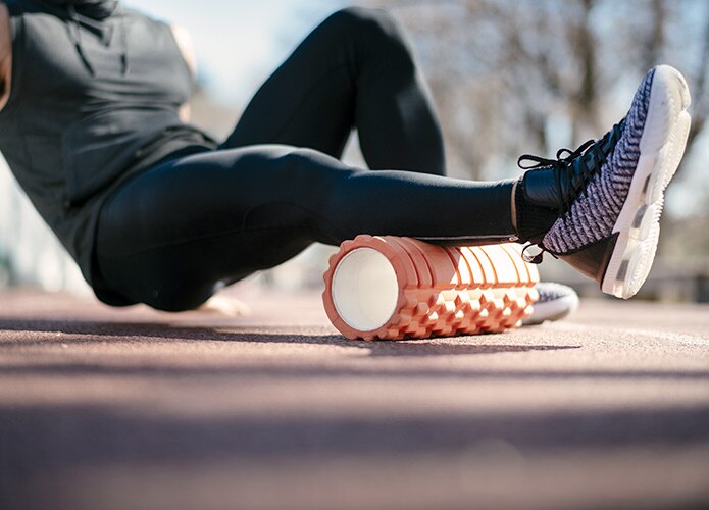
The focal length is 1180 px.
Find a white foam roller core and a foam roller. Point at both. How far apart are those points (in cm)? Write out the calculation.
White foam roller core: pixel (364, 289), depth ~ 166.1 cm
Foam roller: pixel (426, 288), depth ~ 156.6 cm
Gap in the image plane ~ 8.2 cm
Depth gap = 166.1 - 156.6 = 9.5 cm
Total distance = sqrt(gap in the image plane**2 + depth gap**2) = sqrt(8.2**2 + 9.5**2) = 12.5 cm
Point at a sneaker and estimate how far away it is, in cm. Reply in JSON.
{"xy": [609, 190], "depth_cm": 144.0}
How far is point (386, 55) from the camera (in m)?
1.908
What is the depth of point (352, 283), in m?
1.646
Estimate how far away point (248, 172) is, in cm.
164.4
